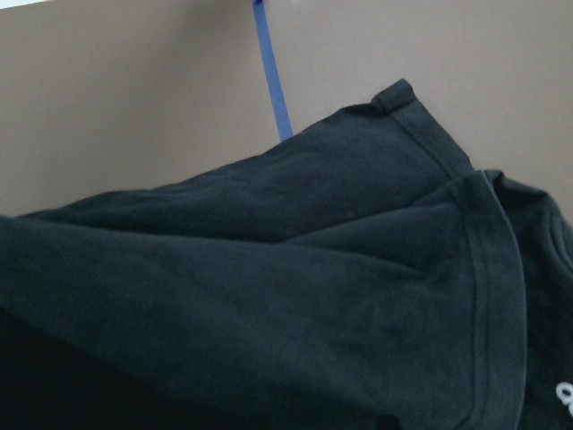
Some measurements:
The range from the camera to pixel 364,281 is 9 inches.
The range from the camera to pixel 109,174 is 12 inches.
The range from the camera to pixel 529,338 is 9 inches.
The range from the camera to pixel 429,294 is 9 inches.
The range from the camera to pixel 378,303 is 9 inches.
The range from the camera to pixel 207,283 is 8 inches.
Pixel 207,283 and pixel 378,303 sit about 4 inches from each other.
